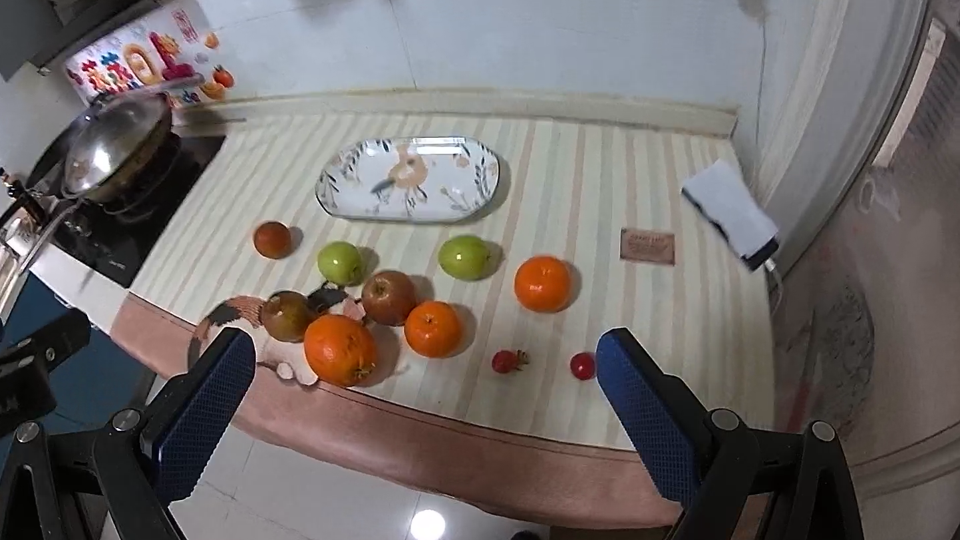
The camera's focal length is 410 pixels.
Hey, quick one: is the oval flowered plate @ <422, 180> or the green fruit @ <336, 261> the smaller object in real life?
green fruit
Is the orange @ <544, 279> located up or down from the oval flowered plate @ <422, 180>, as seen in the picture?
down
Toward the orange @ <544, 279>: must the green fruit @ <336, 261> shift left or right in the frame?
right
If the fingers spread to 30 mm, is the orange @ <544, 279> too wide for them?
yes
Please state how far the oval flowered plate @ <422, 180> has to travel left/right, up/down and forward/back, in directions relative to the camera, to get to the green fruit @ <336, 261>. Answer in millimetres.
left 103, down 107, back 108
